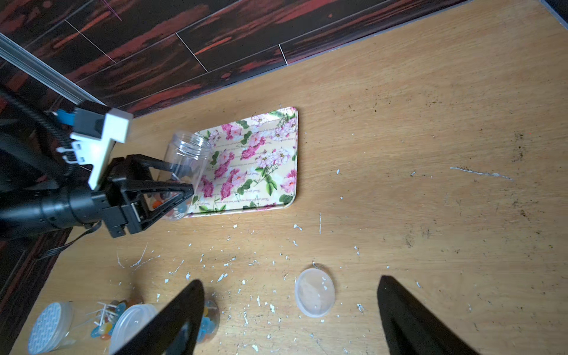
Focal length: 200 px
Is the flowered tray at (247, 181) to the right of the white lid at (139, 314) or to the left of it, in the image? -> right
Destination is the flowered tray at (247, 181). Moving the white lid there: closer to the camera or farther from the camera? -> farther
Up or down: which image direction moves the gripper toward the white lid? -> down
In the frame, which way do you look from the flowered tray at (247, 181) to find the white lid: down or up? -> down
